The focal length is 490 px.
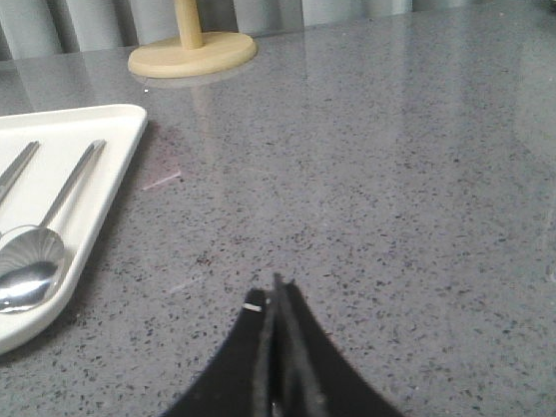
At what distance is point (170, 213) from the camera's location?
28.4 cm

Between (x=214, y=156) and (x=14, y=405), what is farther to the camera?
(x=214, y=156)

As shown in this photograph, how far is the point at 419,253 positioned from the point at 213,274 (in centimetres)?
9.8

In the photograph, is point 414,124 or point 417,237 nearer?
point 417,237

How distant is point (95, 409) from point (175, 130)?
253 mm

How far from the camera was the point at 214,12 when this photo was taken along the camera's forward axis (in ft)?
2.19

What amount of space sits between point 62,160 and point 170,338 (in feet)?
0.69

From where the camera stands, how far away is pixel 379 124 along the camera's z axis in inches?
14.23

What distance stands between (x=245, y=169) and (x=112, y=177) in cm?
9.0

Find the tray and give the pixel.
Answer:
[101,198]

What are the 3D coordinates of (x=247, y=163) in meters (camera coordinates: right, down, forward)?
(-0.021, -0.031, 0.330)

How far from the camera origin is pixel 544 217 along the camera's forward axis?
249 mm

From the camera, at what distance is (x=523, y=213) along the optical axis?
253mm

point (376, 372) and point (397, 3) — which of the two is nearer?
point (376, 372)

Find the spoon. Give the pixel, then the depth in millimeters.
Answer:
[35, 252], 248 millimeters

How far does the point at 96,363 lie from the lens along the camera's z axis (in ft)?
0.64

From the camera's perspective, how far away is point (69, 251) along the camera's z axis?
0.856ft

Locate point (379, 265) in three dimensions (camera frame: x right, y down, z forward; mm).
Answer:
(47, 26, 229)

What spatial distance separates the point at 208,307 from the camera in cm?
21.7
